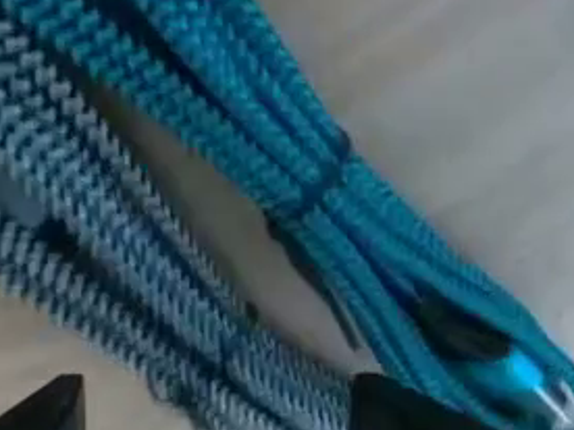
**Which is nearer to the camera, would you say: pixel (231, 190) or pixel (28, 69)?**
Pixel (28, 69).

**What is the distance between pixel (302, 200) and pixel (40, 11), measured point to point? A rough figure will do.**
2 in.

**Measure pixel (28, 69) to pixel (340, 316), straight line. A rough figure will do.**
3 in.

